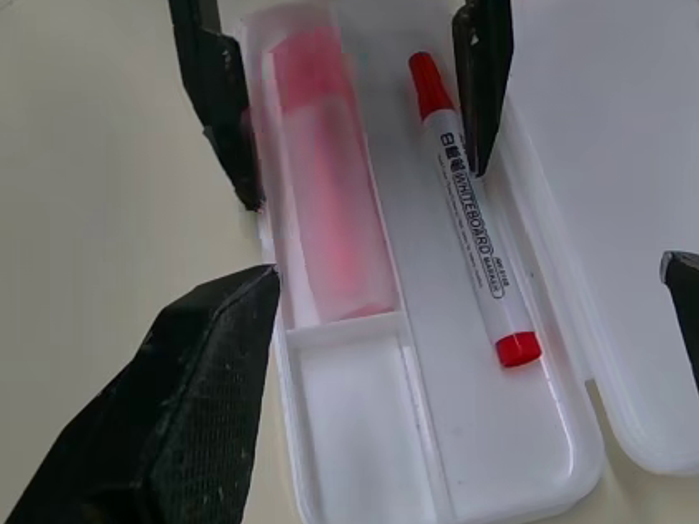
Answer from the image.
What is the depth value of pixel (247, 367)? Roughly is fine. roughly 91 millimeters
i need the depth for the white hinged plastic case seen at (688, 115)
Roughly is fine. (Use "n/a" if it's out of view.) roughly 173 millimeters
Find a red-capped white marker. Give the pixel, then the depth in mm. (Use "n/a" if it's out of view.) (476, 226), 215 millimeters
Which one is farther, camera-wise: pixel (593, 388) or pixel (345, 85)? pixel (345, 85)
